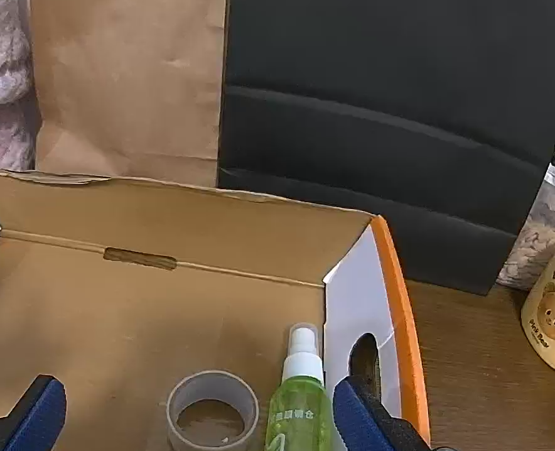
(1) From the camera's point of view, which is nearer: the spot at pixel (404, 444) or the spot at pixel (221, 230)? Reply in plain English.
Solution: For the spot at pixel (404, 444) versus the spot at pixel (221, 230), closer to the camera is the spot at pixel (404, 444).
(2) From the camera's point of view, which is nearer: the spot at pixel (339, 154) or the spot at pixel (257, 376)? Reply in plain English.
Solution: For the spot at pixel (339, 154) versus the spot at pixel (257, 376), closer to the camera is the spot at pixel (257, 376).
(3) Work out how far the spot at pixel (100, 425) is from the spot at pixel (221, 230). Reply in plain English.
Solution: The distance from the spot at pixel (100, 425) to the spot at pixel (221, 230) is 0.147 m.
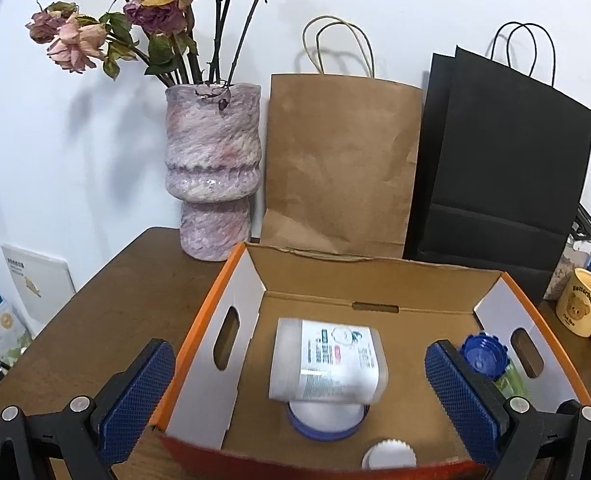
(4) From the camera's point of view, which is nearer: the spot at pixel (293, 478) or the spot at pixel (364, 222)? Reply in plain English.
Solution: For the spot at pixel (293, 478) versus the spot at pixel (364, 222), closer to the camera is the spot at pixel (293, 478).
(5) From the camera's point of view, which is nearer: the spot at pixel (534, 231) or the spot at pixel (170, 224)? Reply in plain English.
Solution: For the spot at pixel (534, 231) versus the spot at pixel (170, 224), closer to the camera is the spot at pixel (534, 231).
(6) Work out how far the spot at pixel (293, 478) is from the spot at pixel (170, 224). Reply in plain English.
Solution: The distance from the spot at pixel (293, 478) to the spot at pixel (170, 224) is 0.474 m.
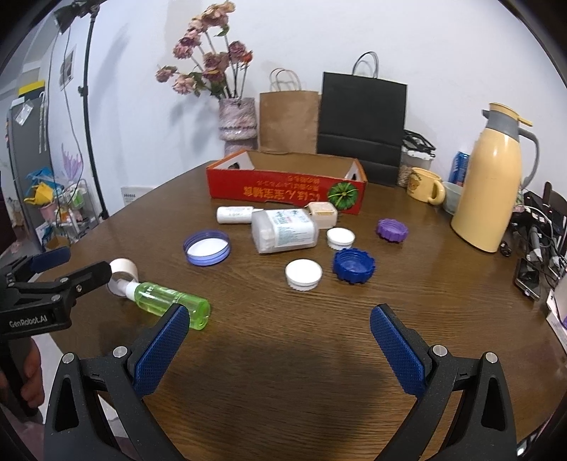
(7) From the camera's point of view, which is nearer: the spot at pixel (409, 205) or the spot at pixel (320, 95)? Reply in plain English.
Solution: For the spot at pixel (409, 205) versus the spot at pixel (320, 95), closer to the camera is the spot at pixel (409, 205).
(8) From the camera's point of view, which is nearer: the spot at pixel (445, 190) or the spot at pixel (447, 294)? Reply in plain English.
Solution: For the spot at pixel (445, 190) versus the spot at pixel (447, 294), closer to the camera is the spot at pixel (447, 294).
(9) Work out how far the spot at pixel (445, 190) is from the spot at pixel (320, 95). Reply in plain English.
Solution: The distance from the spot at pixel (445, 190) to the spot at pixel (320, 95) is 0.467 m.
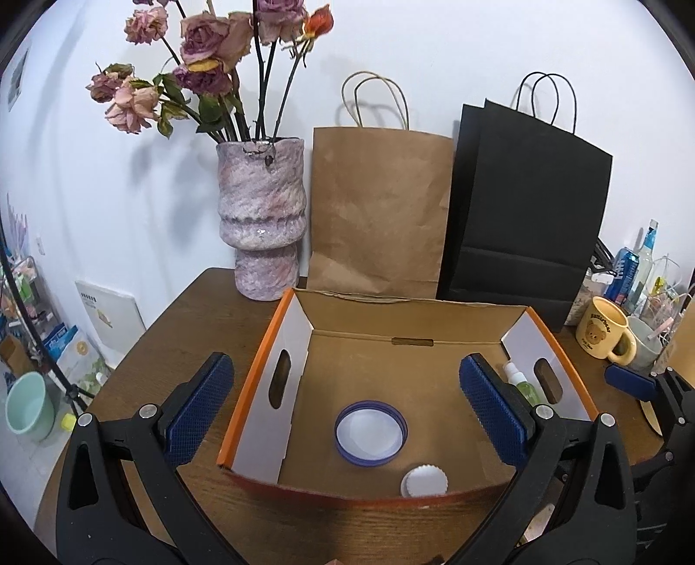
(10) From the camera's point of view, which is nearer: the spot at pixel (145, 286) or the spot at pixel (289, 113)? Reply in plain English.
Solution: For the spot at pixel (145, 286) versus the spot at pixel (289, 113), closer to the camera is the spot at pixel (289, 113).
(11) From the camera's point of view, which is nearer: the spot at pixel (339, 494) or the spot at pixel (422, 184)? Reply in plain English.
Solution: For the spot at pixel (339, 494) versus the spot at pixel (422, 184), closer to the camera is the spot at pixel (339, 494).
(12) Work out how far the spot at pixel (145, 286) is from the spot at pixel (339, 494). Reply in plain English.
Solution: The distance from the spot at pixel (145, 286) to the spot at pixel (339, 494) is 0.688 m.
